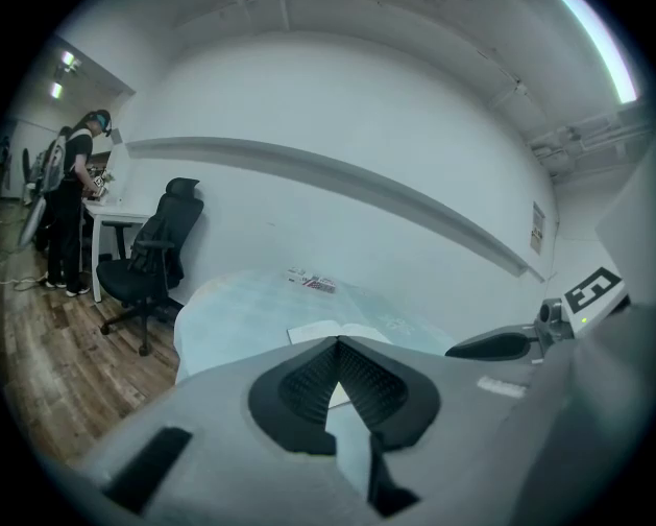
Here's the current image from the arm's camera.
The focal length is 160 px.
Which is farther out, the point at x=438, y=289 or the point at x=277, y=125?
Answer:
point at x=438, y=289
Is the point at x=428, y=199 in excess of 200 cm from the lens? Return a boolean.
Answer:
false
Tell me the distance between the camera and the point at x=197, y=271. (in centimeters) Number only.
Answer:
108.2
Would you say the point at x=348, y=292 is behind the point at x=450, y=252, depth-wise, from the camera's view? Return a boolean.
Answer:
false
